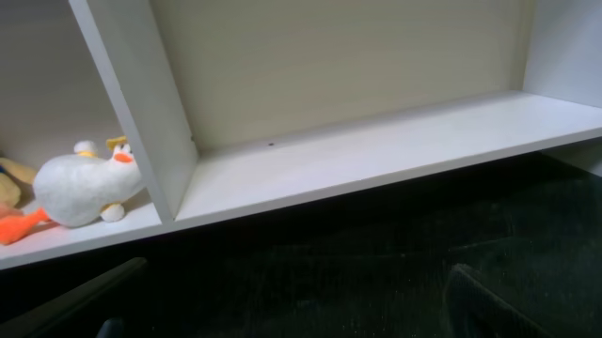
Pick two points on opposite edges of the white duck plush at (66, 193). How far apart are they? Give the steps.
Real size ≈ 7.6 cm
Edges: (59, 156), (74, 226)
Size in pixels = √((74 - 59)² + (226 - 156)²) = 72 px
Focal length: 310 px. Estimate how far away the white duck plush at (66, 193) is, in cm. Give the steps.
Depth = focal length × real size / size in pixels = 310 × 7.6 / 72 = 32.7 cm
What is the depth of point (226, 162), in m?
0.425
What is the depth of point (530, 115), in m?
0.400
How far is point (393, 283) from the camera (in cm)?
30.2
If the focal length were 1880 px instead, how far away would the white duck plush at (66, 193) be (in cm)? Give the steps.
Depth = focal length × real size / size in pixels = 1880 × 7.6 / 72 = 198.4 cm
